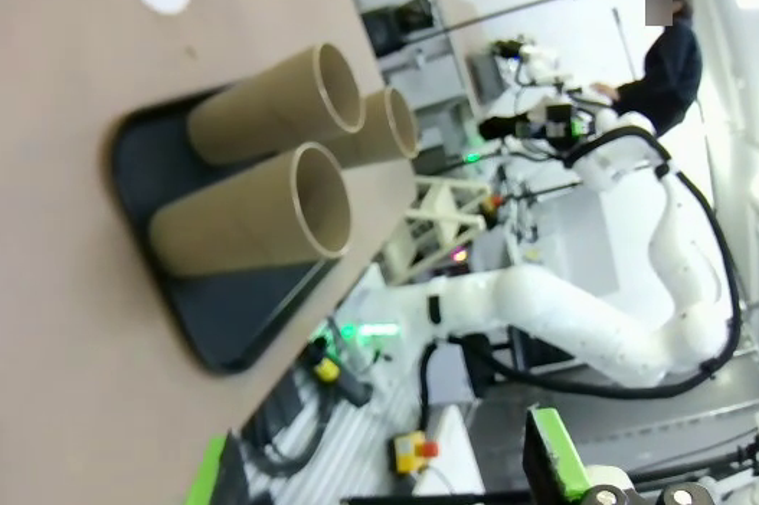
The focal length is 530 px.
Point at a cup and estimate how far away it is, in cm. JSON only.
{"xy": [304, 101], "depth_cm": 42.5}
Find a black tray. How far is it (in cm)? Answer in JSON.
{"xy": [231, 314], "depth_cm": 50.8}
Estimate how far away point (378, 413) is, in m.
1.067
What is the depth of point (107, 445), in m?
0.348
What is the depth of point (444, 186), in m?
2.221
